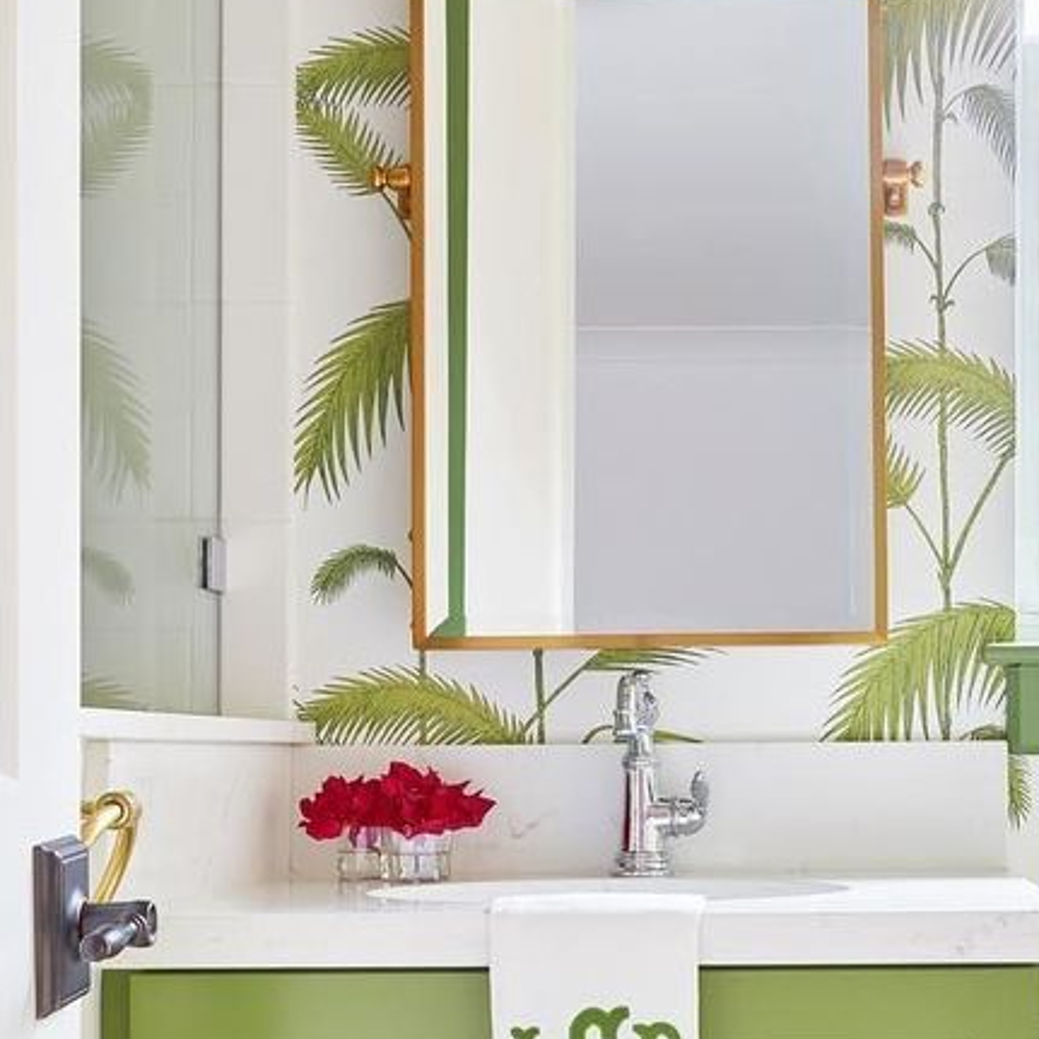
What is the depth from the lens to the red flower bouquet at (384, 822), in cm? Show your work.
Edges: (298, 812), (493, 812)
Physical size across the view ~ 18.7 cm
Apparent size = 493 - 298 = 195 px
Focal length ~ 2100 px
Distance = focal length * physical size / apparent size = 2100 * 18.7 / 195 = 201.4 cm
